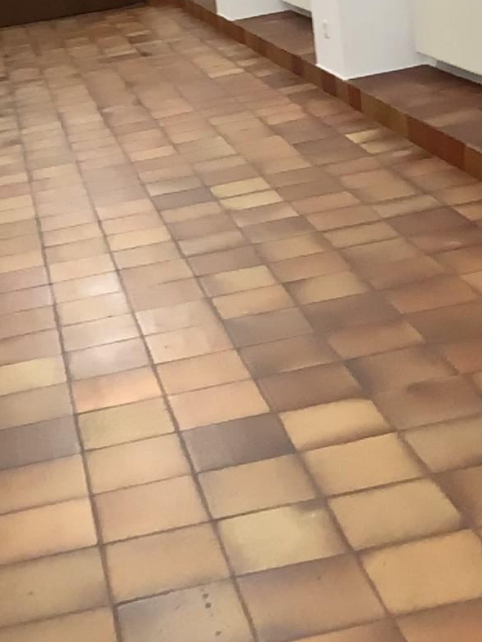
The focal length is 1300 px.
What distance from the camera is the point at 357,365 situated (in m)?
3.50

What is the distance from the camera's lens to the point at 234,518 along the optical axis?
279 cm

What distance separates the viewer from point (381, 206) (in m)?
4.91

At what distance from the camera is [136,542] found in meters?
2.75

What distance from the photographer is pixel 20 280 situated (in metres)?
4.63

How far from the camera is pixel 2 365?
12.7 ft

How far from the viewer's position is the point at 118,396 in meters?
3.53

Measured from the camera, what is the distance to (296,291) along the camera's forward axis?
163 inches
